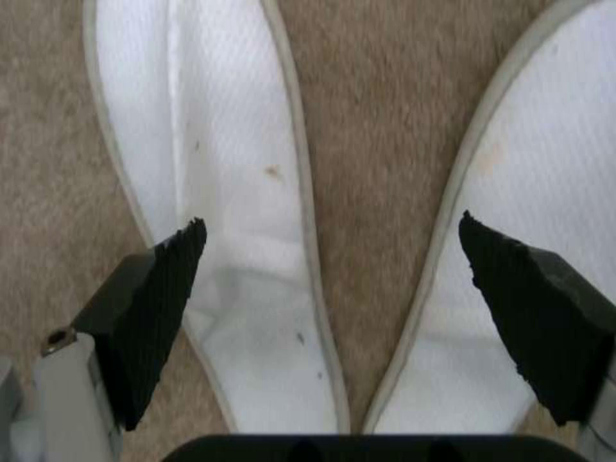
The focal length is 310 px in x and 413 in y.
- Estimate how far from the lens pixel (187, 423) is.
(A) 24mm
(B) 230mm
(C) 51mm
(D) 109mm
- B
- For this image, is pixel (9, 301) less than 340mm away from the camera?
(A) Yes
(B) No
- A
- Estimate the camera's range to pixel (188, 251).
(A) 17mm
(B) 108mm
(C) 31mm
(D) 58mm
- B
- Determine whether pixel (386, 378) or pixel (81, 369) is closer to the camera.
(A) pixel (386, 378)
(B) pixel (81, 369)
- B
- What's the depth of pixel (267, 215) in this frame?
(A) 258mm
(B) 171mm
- B
